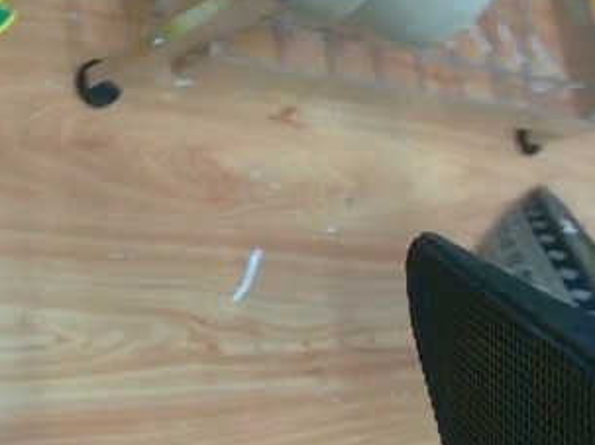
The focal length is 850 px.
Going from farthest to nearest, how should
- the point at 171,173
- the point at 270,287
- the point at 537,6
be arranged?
the point at 537,6 > the point at 270,287 > the point at 171,173

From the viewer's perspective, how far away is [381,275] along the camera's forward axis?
525 mm

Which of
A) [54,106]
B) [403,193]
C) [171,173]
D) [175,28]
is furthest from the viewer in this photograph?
[403,193]

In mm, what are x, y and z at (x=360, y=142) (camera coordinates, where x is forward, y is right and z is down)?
(534, 37, -50)

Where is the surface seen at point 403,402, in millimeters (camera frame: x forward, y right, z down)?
(518, 58, 103)

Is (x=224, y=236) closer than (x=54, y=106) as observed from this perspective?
No

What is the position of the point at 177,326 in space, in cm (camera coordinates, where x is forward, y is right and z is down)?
(41.2, -5.9, 5.0)

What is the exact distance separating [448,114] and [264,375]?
24.1 cm

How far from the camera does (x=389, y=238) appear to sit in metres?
0.536

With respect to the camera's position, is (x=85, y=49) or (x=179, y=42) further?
(x=85, y=49)

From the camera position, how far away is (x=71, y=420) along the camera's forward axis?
1.191 ft

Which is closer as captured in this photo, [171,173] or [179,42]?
[179,42]

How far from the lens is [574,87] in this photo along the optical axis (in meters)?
0.637

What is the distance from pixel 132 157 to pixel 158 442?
13.4cm

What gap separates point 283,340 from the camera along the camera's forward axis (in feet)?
1.508

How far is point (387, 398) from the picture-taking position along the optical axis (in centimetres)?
50.9

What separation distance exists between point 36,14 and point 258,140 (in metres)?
0.144

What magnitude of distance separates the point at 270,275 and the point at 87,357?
12.1 cm

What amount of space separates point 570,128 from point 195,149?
31.1cm

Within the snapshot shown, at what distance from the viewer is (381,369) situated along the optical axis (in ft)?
1.673

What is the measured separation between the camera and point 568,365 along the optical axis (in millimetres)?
100

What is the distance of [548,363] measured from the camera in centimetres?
10.5

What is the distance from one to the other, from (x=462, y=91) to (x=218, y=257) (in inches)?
10.55
